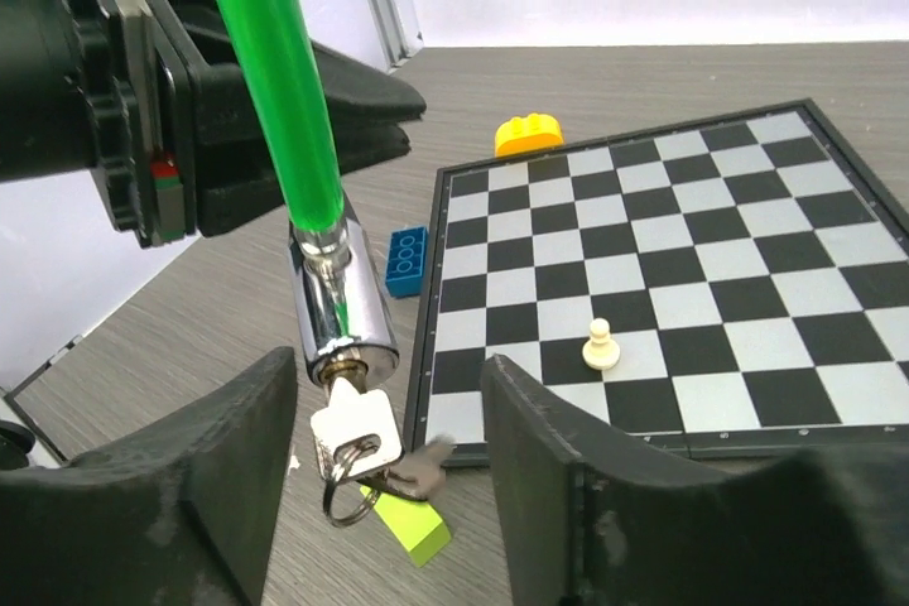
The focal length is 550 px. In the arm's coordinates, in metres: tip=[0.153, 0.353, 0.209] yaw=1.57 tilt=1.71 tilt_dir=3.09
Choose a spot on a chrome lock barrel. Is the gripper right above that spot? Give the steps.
Chrome lock barrel: at (346, 309)
Going straight down, the gripper lands at: (386, 366)
Error right in the picture ≈ 0.002 m
Error up in the picture ≈ -0.012 m, ignoring height (the point only appears above the landing spot because of the viewpoint)
Picture right, in the arm's axes = (cos(yaw), sin(yaw)) = (cos(1.57), sin(1.57)) = (0.001, 1.000)
Picture up, in the arm's axes = (-sin(yaw), cos(yaw)) = (-1.000, 0.001)
Move = error right · picture right + error up · picture up = 0.002 · (0.001, 1.000) + (-0.012) · (-1.000, 0.001) = (0.012, 0.002) m
New position = tip + move = (0.153, 0.353) + (0.012, 0.002) = (0.165, 0.355) m
Length of the move = √(0.012² + 0.002²) = 0.012 m
Lined up (within 0.02 m)? 0.012 < 0.02, so yes
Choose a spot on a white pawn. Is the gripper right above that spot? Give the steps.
White pawn: at (600, 344)
Going straight down, the gripper lands at: (386, 366)
Error right in the picture ≈ 0.077 m
Error up in the picture ≈ 0.123 m
Picture right, in the arm's axes = (cos(yaw), sin(yaw)) = (cos(1.57), sin(1.57)) = (0.001, 1.000)
Picture up, in the arm's axes = (-sin(yaw), cos(yaw)) = (-1.000, 0.001)
Move = error right · picture right + error up · picture up = 0.077 · (0.001, 1.000) + 0.123 · (-1.000, 0.001) = (-0.123, 0.077) m
New position = tip + move = (0.153, 0.353) + (-0.123, 0.077) = (0.030, 0.430) m
Length of the move = √((-0.123)² + 0.077²) = 0.145 m
Lined up (within 0.02 m)? 0.145 ≥ 0.02, so no
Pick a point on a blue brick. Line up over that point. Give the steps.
Blue brick: at (405, 259)
Going straight down, the gripper lands at: (386, 366)
Error right in the picture ≈ -0.044 m, ignoring height (the point only appears right of the landing spot because of the viewpoint)
Error up in the picture ≈ 0.262 m
Picture right, in the arm's axes = (cos(yaw), sin(yaw)) = (cos(1.57), sin(1.57)) = (0.001, 1.000)
Picture up, in the arm's axes = (-sin(yaw), cos(yaw)) = (-1.000, 0.001)
Move = error right · picture right + error up · picture up = -0.044 · (0.001, 1.000) + 0.262 · (-1.000, 0.001) = (-0.262, -0.044) m
New position = tip + move = (0.153, 0.353) + (-0.262, -0.044) = (-0.109, 0.309) m
Length of the move = √((-0.262)² + (-0.044)²) = 0.266 m
Lined up already (within 0.02 m)? 0.266 ≥ 0.02, so no
